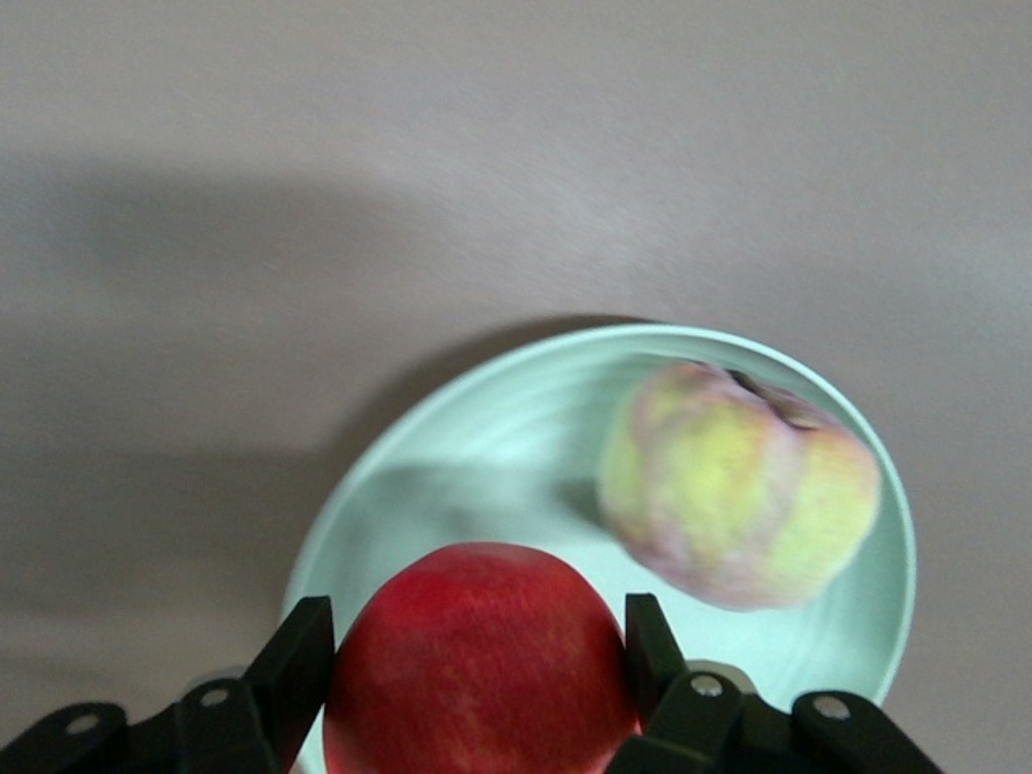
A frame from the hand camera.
the depth move for the pomegranate to reach the green plate at pixel (486, 450), relative to the camera, is farther
In this photo, the way the pomegranate must go, left or right, to reach the yellowish-pink peach is right.
For the pomegranate versus the green plate at pixel (486, 450) in the camera frame, the vertical direction is down.
Which way the yellowish-pink peach moves to reach the green plate at pixel (486, 450), left or right in the image: left.
Looking at the image, the pomegranate is positioned relative to the yellowish-pink peach in this vertical direction: down.
